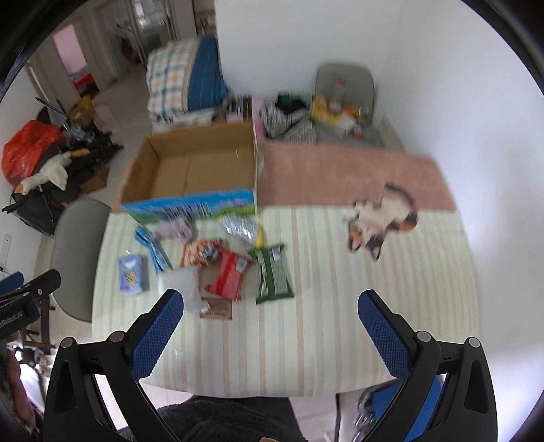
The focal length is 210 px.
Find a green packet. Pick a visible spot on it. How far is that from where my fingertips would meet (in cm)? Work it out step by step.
Where the fingertips would meet: pixel (272, 288), depth ~ 12.9 cm
Green packet: pixel (274, 286), depth ~ 41.1 cm
Forward = object depth - fingertip depth = 41.1 - 12.9 = 28.2 cm
Right of the fingertips ~ 0.8 cm
Down from the fingertips ~ 7.5 cm
Straight-line distance = sqrt(forward**2 + right**2 + down**2) = sqrt(28.2**2 + 0.8**2 + 7.5**2) = 29.2 cm
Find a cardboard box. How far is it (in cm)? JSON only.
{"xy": [191, 172], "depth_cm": 55.9}
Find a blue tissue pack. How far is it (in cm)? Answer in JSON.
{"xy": [133, 276], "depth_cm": 40.7}
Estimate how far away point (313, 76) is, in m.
0.99
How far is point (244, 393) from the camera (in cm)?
33.4
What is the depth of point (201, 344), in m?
0.38
